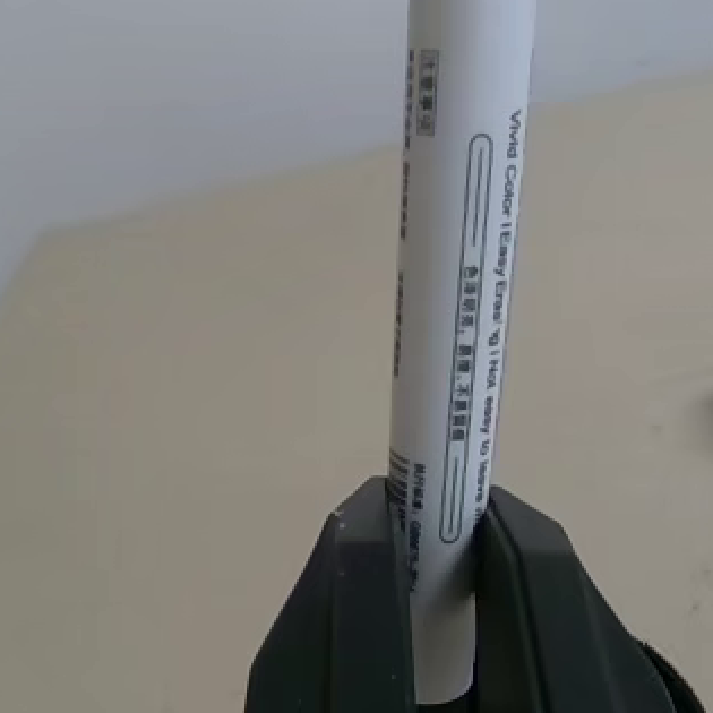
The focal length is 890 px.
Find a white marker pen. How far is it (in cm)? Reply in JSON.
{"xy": [460, 263], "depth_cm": 10.6}
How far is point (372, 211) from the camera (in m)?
0.773
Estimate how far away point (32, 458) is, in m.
0.547
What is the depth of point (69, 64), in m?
0.909
